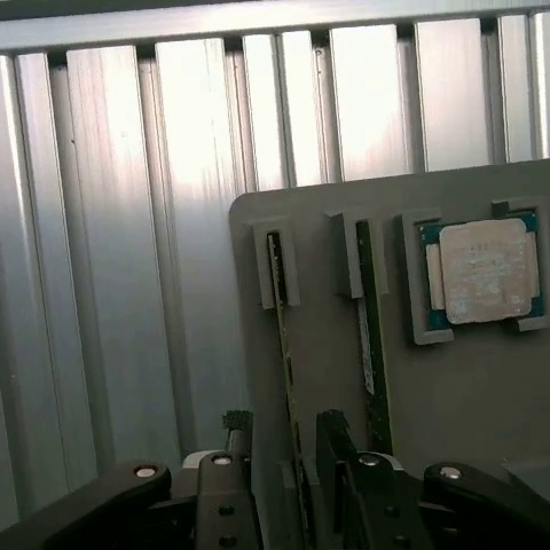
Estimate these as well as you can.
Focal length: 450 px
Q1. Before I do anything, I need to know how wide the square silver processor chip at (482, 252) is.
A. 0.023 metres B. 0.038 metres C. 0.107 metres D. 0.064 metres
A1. B

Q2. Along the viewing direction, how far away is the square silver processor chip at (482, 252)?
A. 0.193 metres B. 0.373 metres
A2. A

